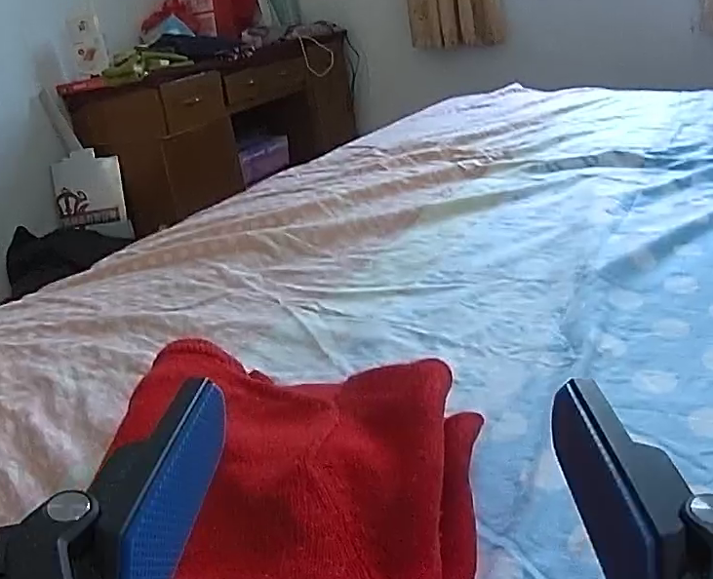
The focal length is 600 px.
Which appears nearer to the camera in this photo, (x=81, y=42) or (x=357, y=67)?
(x=81, y=42)

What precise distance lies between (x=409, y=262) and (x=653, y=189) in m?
0.327

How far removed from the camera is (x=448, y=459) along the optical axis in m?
0.269

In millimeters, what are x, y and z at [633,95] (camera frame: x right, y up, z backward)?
(665, 457, -1275)

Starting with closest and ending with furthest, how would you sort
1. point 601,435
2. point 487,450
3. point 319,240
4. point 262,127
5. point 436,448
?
point 601,435, point 436,448, point 487,450, point 319,240, point 262,127

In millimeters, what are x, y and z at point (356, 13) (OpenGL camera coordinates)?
(-9, 1234, -2489)

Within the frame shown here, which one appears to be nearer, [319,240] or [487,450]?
[487,450]

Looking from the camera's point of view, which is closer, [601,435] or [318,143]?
[601,435]

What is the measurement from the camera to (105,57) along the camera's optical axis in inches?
76.17

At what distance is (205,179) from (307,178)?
46.32 inches

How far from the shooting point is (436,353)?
0.441m

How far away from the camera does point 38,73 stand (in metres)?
1.908

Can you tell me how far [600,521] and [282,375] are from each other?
36.9 cm

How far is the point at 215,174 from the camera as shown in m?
2.023

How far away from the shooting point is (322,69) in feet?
7.938

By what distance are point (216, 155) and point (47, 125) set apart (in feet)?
2.276

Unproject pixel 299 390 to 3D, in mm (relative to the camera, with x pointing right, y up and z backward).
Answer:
(-35, -62, -364)

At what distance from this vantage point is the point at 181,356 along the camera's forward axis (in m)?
0.386

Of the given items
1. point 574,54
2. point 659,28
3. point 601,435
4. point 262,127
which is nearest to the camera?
point 601,435

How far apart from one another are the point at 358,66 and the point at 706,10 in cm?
153.6

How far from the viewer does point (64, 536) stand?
0.075 m

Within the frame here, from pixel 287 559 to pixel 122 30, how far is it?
2.451 meters

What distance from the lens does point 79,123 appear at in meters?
2.010
